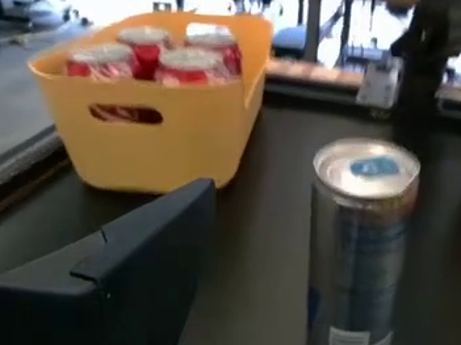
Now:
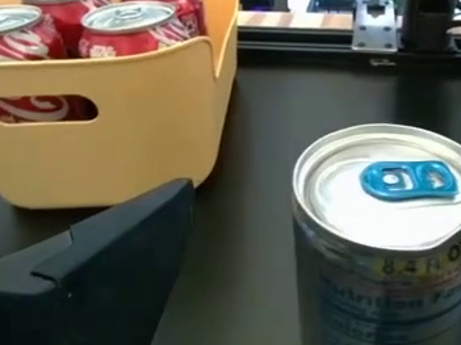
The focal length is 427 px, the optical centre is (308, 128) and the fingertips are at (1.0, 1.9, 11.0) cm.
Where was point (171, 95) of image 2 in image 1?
[213, 116]
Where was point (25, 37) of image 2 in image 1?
[120, 65]
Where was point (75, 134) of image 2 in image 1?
[144, 135]
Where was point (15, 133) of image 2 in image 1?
[104, 129]
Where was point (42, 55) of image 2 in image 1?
[129, 78]
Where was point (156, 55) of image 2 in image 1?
[207, 88]
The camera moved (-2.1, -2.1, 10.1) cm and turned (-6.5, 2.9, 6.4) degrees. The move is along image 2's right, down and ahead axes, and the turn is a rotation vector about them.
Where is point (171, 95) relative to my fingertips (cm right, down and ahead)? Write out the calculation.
In image 1: (213, 116)
Lens distortion: small
With the camera's turn undone = (213, 116) rotated by (6.5, -2.9, -6.4) degrees = (186, 79)
Parallax in y = 79 - 95 = -16 px
Pixels from centre = 79 - 128 = -49 px
Depth = (focal length * move down - pixels from centre * move ahead) / parallax = (427 * (-2.1) - (-49) * 10.1) / (-16) = (-896.7 - (-494.9)) / (-16) = -401.8 / (-16) = 25.1 cm
Right of the camera = (x - centre x) * depth / focal length = (171 - 308) * 25.1 / 427 = -8.1 cm
Down from the camera = (y - centre y) * depth / focal length = (95 - 128) * 25.1 / 427 = -1.9 cm
From the fingertips = (right, down, depth) - fingertips = (-8.1, -1.9, 25.1) - (1.0, 1.9, 11.0) = (-9.1, -3.8, 14.1) cm
Would the fingertips close on that exact spot? no
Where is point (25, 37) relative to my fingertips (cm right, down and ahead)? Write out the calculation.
In image 1: (120, 65)
Lens distortion: small
With the camera's turn undone = (120, 65) rotated by (6.5, -2.9, -6.4) degrees = (80, 36)
Parallax in x = 80 - 25 = 55 px
Pixels from centre = 80 - 308 = -228 px
Depth = (focal length * move right - pixels from centre * move ahead) / parallax = (427 * (-2.1) - (-228) * 10.1) / 55 = (-896.7 - (-2302.8)) / 55 = 1406.1 / 55 = 25.6 cm
Right of the camera: about -17.2 cm
Down from the camera: about -5.5 cm
From the fingertips = (right, down, depth) - fingertips = (-17.2, -5.5, 25.6) - (1.0, 1.9, 11.0) = (-18.2, -7.4, 14.6) cm
Would the fingertips close on that exact spot? no
